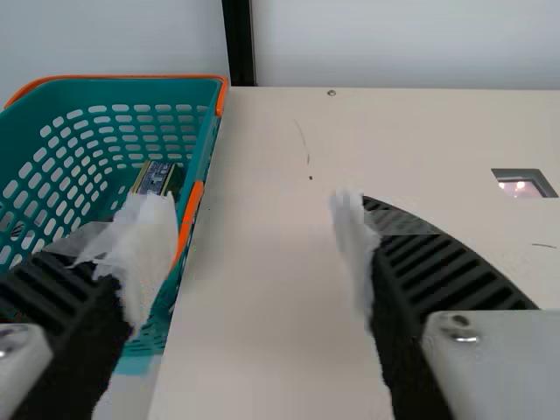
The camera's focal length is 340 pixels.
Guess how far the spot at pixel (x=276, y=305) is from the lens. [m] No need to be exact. Approximately 0.32 m
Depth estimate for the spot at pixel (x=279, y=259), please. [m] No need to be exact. Approximately 0.35 m
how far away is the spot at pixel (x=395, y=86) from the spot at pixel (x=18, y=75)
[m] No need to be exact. Approximately 0.70 m
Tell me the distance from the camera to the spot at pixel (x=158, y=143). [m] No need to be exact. Approximately 0.59 m
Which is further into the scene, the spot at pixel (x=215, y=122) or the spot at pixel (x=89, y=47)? The spot at pixel (x=89, y=47)
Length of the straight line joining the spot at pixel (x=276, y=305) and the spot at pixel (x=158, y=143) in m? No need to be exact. Approximately 0.39 m
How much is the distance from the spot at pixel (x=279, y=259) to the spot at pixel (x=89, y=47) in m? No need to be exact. Approximately 0.53 m
